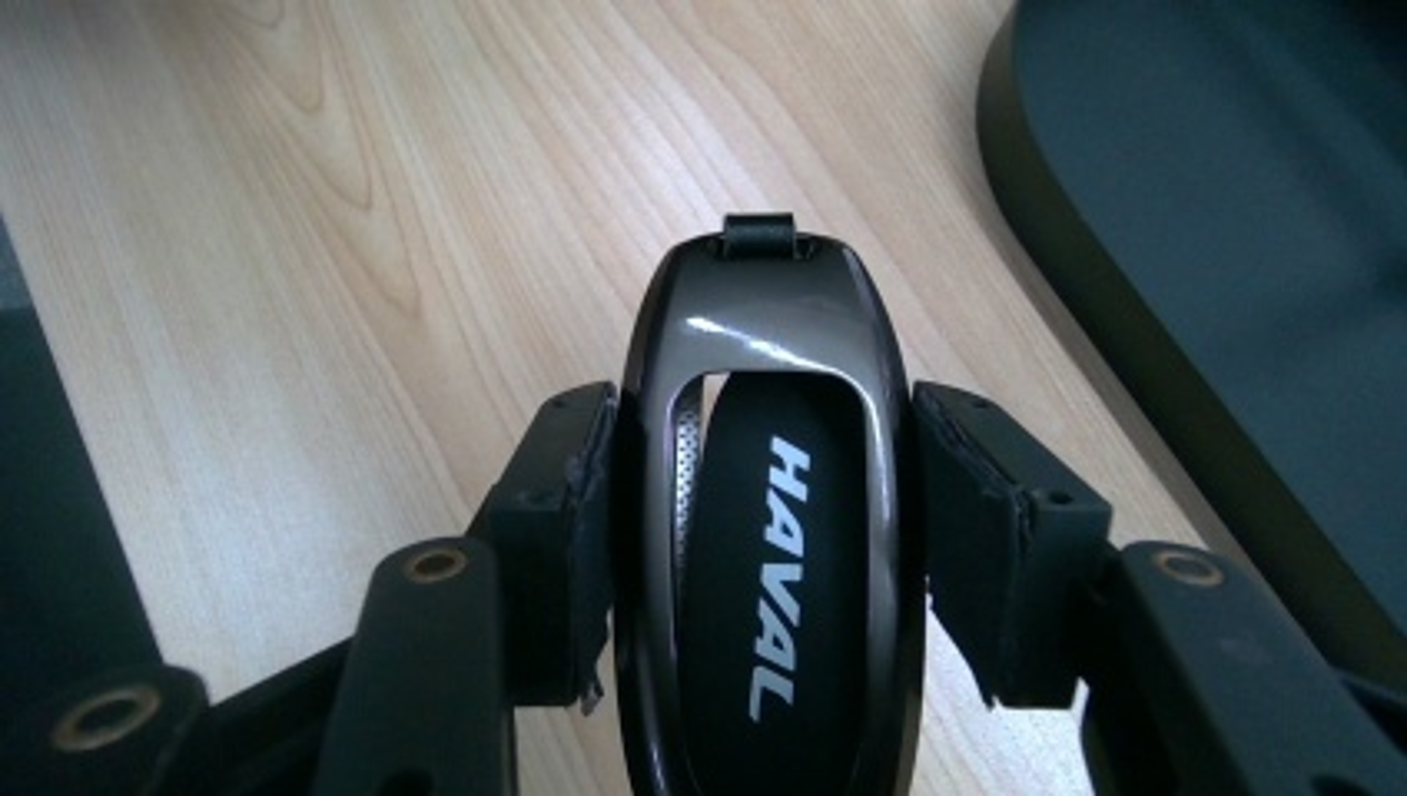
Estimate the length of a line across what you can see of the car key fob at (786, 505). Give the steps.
Actual span ≈ 3.3 cm
Endpoints: (618, 505), (897, 505)
Span in pixels = 897 - 618 = 279 px
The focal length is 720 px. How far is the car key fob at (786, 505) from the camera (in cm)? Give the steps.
Depth = focal length * actual span / span in pixels = 720 * 3.3 / 279 = 8.5 cm
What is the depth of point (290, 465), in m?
0.201
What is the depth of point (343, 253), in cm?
21.6
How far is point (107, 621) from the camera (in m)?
0.193
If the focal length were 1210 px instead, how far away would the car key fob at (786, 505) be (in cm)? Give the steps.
Depth = focal length * actual span / span in pixels = 1210 * 3.3 / 279 = 14.3 cm
